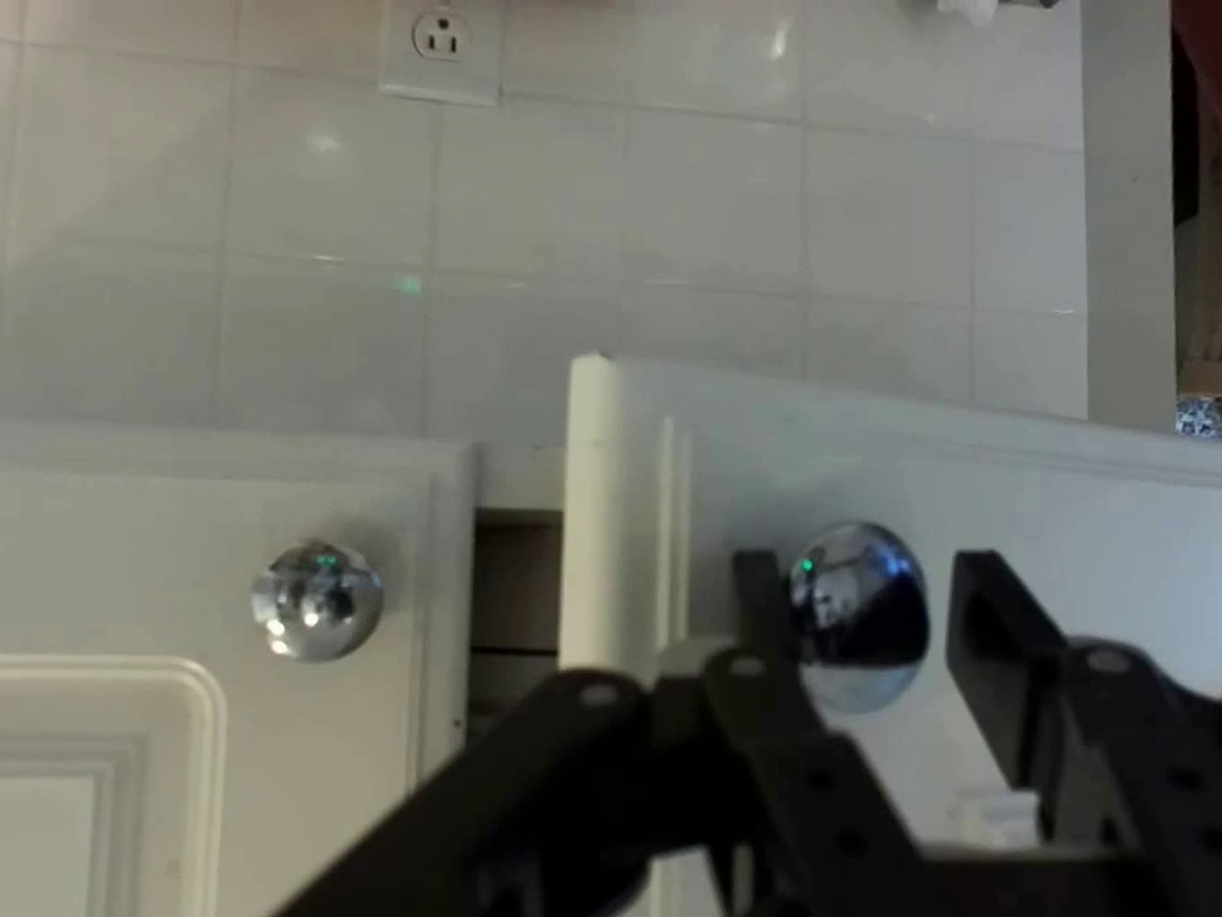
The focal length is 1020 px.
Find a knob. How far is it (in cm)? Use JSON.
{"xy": [320, 593], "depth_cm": 26.0}
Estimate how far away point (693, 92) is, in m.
0.594
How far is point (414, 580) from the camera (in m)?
0.271
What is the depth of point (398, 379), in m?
0.531
